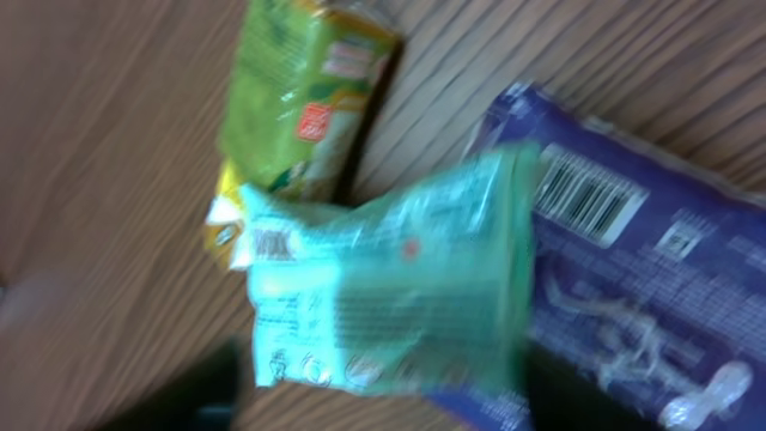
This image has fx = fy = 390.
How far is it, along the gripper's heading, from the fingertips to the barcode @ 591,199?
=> 1.6 inches
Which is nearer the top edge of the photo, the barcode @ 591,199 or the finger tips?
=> the barcode @ 591,199
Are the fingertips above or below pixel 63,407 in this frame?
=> above
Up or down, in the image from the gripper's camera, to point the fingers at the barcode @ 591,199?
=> up
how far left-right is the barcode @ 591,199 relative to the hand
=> right 2.6 inches
